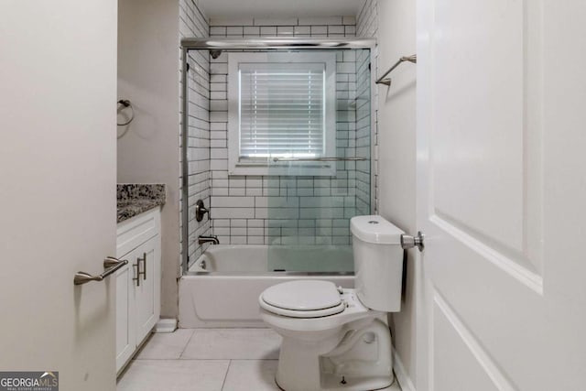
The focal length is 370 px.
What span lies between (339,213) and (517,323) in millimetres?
2030

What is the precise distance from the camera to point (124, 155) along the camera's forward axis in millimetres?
2443

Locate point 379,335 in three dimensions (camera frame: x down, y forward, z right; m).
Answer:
(0.73, 1.91, 0.45)

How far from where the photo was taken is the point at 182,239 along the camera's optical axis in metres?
2.50

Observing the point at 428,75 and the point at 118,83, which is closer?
the point at 428,75

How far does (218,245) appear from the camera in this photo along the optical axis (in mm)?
3133

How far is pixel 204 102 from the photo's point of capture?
3066 millimetres

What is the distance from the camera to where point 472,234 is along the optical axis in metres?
0.69

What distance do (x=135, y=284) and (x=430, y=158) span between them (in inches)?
67.1

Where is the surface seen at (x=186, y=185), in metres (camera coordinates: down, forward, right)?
(-0.07, 2.54, -0.74)

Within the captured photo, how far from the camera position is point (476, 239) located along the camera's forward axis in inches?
26.5

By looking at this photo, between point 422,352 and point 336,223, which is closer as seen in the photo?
point 422,352

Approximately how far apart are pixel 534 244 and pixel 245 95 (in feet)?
8.78

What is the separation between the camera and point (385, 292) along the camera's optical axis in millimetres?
1733

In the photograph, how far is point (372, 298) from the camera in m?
1.75

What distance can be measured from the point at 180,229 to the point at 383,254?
140 cm

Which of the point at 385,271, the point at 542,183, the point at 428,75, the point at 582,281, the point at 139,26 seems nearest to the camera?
the point at 582,281

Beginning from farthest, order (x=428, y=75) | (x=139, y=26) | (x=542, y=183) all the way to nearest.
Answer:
(x=139, y=26) → (x=428, y=75) → (x=542, y=183)

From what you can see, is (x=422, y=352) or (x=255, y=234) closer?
(x=422, y=352)

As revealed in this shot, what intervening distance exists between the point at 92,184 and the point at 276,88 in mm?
1970

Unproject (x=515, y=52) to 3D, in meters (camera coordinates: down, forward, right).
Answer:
(-0.21, 0.53, 0.32)

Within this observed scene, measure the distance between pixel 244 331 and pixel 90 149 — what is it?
6.01 feet

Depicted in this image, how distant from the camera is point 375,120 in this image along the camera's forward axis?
242cm
